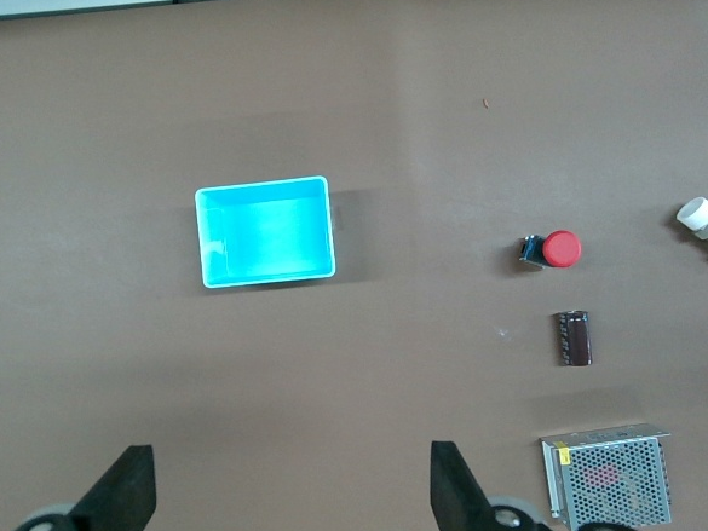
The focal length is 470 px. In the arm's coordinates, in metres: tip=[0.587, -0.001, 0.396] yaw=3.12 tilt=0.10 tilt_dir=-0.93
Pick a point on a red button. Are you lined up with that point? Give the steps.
Red button: pixel (560, 244)
Going straight down, the gripper lands at: (337, 325)
Error right in the picture ≈ 0.233 m
Error up in the picture ≈ 0.088 m
Picture right, in the arm's axes = (cos(yaw), sin(yaw)) = (cos(3.12), sin(3.12)) = (-1.000, 0.022)
Picture up, in the arm's axes = (-sin(yaw), cos(yaw)) = (-0.022, -1.000)
Move = error right × picture right + error up × picture up = 0.233 × (-1.000, 0.022) + 0.088 × (-0.022, -1.000) = (-0.235, -0.083) m
New position = tip + move = (0.587, -0.001) + (-0.235, -0.083) = (0.352, -0.084) m
Distance to move = √((-0.235)² + (-0.083)²) = 0.249 m
Lined up (within 0.02 m)? 0.249 ≥ 0.02, so no
